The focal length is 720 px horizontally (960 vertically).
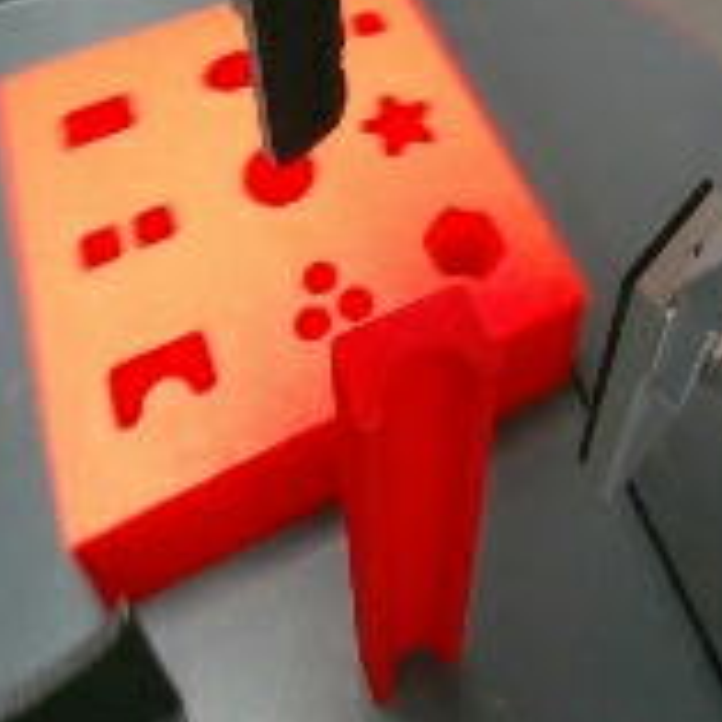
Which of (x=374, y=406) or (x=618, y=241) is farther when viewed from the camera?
(x=618, y=241)

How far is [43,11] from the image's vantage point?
1.693 feet

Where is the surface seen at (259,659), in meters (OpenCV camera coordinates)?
(-0.042, 0.093, 0.296)

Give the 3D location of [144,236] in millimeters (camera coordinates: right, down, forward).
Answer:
(-99, -43, 340)

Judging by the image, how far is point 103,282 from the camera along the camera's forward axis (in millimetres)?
327

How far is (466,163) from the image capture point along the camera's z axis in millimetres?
356

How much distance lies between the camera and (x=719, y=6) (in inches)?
2.69

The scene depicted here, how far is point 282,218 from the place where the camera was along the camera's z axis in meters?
0.342

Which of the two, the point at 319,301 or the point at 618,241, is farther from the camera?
the point at 618,241

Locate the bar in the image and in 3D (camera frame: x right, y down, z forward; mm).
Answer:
[416, 485], at (17, 28, 215)

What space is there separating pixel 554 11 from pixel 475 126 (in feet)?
0.235

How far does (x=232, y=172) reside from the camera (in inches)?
14.08

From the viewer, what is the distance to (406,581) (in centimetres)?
25.2

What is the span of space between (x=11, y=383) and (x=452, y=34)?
0.290 m

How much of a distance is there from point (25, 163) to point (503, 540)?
26.9 cm

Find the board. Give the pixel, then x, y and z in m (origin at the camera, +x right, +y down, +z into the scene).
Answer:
(177, 255), at (-0.083, -0.036, 0.334)

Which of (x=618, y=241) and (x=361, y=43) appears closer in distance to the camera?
(x=618, y=241)

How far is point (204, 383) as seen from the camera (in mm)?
300

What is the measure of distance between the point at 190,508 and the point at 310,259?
10.0 cm
